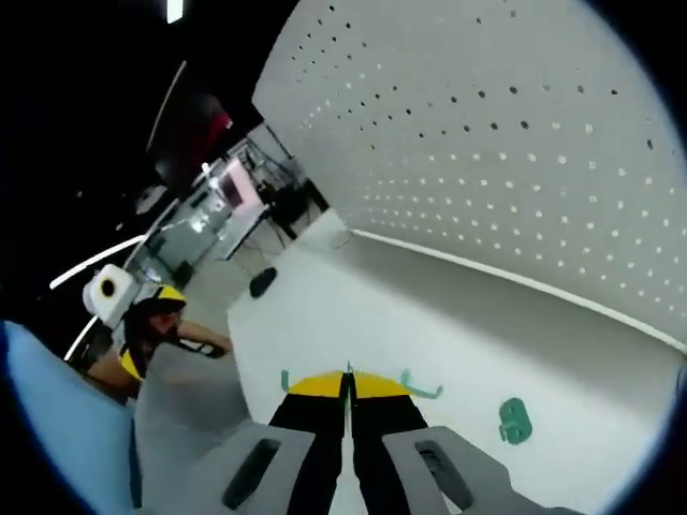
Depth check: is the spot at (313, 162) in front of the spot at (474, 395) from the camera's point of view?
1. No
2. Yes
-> 1. No
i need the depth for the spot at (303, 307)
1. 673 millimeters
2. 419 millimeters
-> 2. 419 millimeters
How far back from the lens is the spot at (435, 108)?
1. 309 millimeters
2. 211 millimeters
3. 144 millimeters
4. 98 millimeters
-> 3. 144 millimeters
